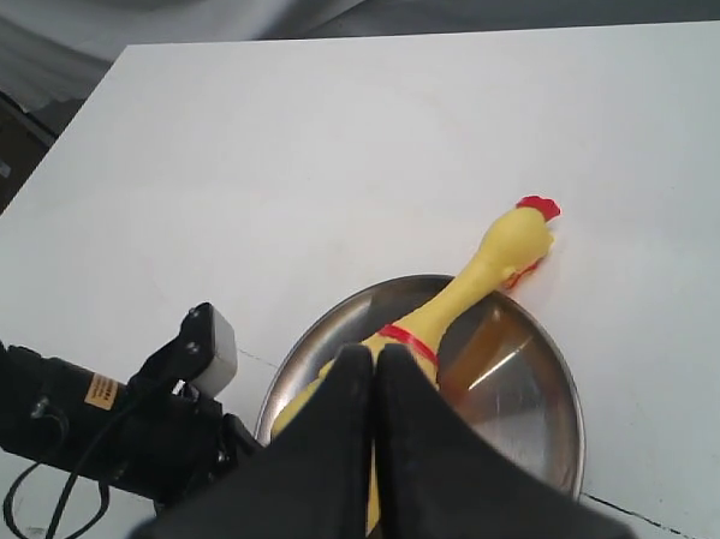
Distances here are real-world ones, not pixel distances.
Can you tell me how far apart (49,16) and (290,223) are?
1.433 meters

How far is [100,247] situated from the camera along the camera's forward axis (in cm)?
77.8

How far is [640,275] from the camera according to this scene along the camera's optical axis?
0.442 meters

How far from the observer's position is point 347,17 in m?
1.148

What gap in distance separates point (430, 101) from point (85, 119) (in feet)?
2.089

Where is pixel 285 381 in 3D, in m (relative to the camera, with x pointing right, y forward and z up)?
(-0.065, 0.519, -0.097)

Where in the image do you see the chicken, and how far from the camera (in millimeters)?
[492,255], 451 millimeters

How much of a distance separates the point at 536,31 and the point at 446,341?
13.94 inches

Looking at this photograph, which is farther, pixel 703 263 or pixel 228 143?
pixel 228 143

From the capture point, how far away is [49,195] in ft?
2.981

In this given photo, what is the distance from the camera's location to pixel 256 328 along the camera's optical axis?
587mm

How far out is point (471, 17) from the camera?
102.5cm

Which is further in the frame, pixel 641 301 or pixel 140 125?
pixel 140 125

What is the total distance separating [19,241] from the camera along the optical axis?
879 millimetres

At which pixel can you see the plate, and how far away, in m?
(527,391), 0.431 m

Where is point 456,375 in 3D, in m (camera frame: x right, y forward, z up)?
(0.075, 0.465, -0.083)

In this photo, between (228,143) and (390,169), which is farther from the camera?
(228,143)

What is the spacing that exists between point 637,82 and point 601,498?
35.8cm

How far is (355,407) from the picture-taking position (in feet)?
0.296
